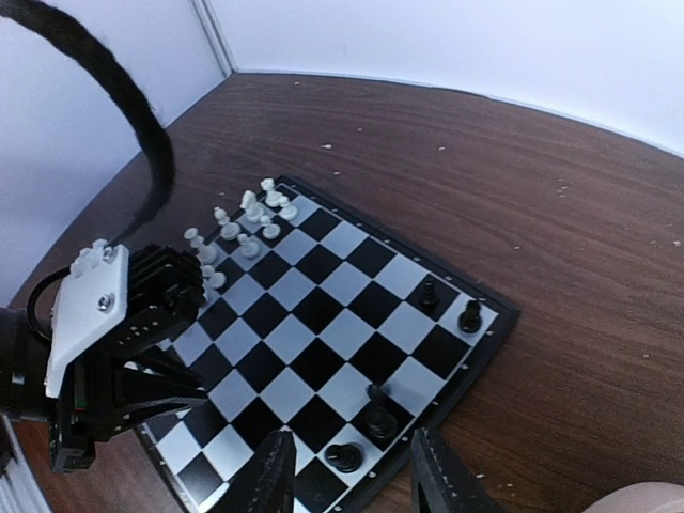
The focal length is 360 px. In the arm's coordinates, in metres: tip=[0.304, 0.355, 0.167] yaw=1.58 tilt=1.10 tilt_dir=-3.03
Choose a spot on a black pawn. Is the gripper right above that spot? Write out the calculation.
Black pawn: pixel (345, 456)
Spot straight below the gripper: (401, 475)
Gap right in the image ≈ -0.033 m
Gap up in the image ≈ 0.013 m
Image right, in the arm's axes = (cos(yaw), sin(yaw)) = (cos(1.58), sin(1.58)) = (-0.009, 1.000)
Image up, in the arm's axes = (-sin(yaw), cos(yaw)) = (-1.000, -0.009)
Move = gap right · image right + gap up · image up = -0.033 · (-0.009, 1.000) + 0.013 · (-1.000, -0.009) = (-0.013, -0.033) m
Goal = tip + move = (0.304, 0.355) + (-0.013, -0.033) = (0.291, 0.322) m
Distance to move = √((-0.013)² + (-0.033)²) = 0.035 m
Lined up (within 0.02 m)? 0.035 ≥ 0.02, so no
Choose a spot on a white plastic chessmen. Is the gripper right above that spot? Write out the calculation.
White plastic chessmen: pixel (271, 230)
Spot straight below the gripper: (401, 475)
Gap right in the image ≈ -0.101 m
Gap up in the image ≈ 0.214 m
Image right, in the arm's axes = (cos(yaw), sin(yaw)) = (cos(1.58), sin(1.58)) = (-0.009, 1.000)
Image up, in the arm's axes = (-sin(yaw), cos(yaw)) = (-1.000, -0.009)
Move = gap right · image right + gap up · image up = -0.101 · (-0.009, 1.000) + 0.214 · (-1.000, -0.009) = (-0.213, -0.103) m
Goal = tip + move = (0.304, 0.355) + (-0.213, -0.103) = (0.091, 0.252) m
Distance to move = √((-0.213)² + (-0.103)²) = 0.237 m
Lined up (within 0.02 m)? 0.237 ≥ 0.02, so no
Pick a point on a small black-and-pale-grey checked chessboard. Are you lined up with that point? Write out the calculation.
Small black-and-pale-grey checked chessboard: pixel (316, 320)
Spot straight below the gripper: (401, 475)
Gap right in the image ≈ -0.056 m
Gap up in the image ≈ 0.119 m
Image right, in the arm's axes = (cos(yaw), sin(yaw)) = (cos(1.58), sin(1.58)) = (-0.009, 1.000)
Image up, in the arm's axes = (-sin(yaw), cos(yaw)) = (-1.000, -0.009)
Move = gap right · image right + gap up · image up = -0.056 · (-0.009, 1.000) + 0.119 · (-1.000, -0.009) = (-0.118, -0.057) m
Goal = tip + move = (0.304, 0.355) + (-0.118, -0.057) = (0.186, 0.298) m
Distance to move = √((-0.118)² + (-0.057)²) = 0.131 m
Lined up (within 0.02 m)? 0.131 ≥ 0.02, so no
